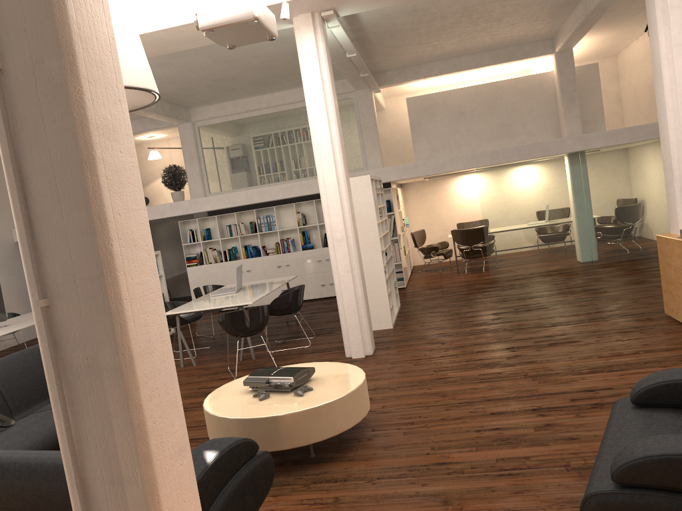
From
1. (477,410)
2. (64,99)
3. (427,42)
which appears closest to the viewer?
(64,99)

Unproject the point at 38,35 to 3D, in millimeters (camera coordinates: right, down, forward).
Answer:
(-1168, -849, 2278)

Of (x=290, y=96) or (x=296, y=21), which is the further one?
(x=290, y=96)

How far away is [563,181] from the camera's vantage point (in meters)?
13.6

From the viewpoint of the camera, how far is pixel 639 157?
13268 mm

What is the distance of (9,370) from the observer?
22.0 ft

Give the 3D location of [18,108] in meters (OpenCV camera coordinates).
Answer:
(-1.27, -0.58, 2.33)

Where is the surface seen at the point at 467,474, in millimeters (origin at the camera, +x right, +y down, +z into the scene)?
(1010, 1742, 4704)

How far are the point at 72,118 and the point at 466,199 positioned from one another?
1683 centimetres

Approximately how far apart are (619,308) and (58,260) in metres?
8.84

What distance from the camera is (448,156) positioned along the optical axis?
49.2 feet

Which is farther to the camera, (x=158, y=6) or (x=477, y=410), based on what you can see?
(x=158, y=6)

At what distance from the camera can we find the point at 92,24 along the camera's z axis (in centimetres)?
245

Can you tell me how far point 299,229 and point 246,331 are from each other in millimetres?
6475

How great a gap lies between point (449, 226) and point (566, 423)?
529 inches

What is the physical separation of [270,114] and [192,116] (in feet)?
6.81

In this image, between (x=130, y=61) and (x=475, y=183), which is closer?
(x=130, y=61)

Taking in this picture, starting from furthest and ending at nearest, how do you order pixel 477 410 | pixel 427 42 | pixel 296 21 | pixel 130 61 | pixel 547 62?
pixel 547 62
pixel 427 42
pixel 296 21
pixel 477 410
pixel 130 61

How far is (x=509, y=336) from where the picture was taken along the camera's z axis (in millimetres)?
8627

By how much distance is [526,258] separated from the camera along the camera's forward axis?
548 inches

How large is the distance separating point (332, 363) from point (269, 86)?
9.46 m

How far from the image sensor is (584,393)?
6.00 m

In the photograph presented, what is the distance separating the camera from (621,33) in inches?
566
